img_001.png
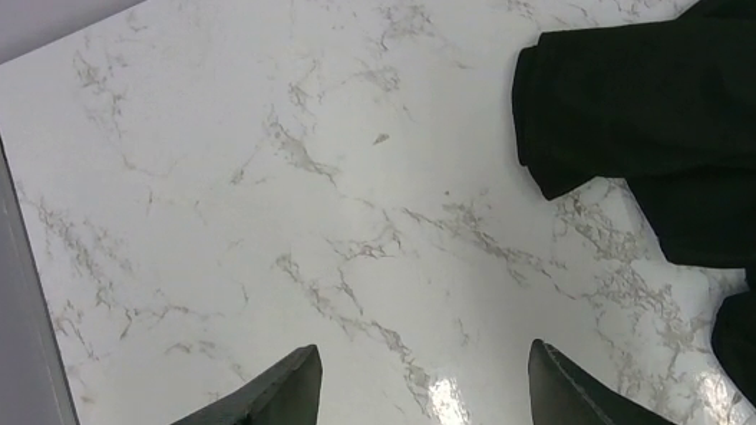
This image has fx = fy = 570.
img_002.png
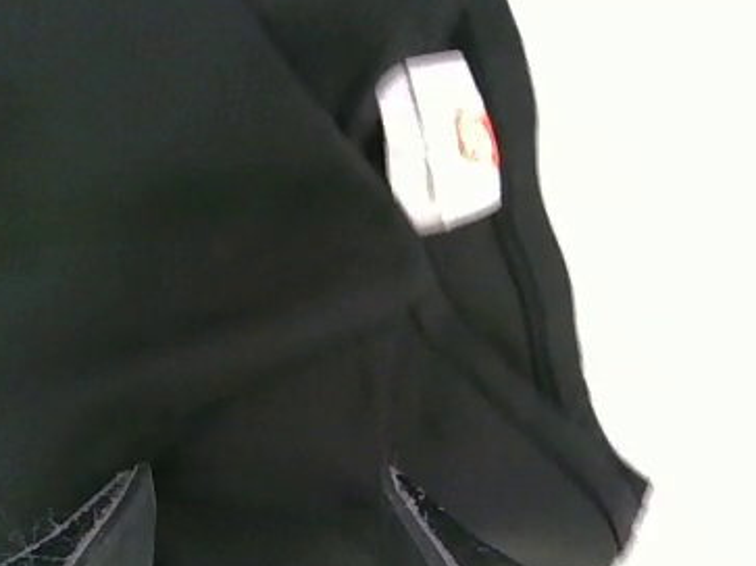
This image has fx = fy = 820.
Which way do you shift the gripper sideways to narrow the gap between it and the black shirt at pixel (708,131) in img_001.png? right
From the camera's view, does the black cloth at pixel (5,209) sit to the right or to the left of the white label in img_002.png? left
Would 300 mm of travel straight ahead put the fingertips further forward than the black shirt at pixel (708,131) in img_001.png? yes
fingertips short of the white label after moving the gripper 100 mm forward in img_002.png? no
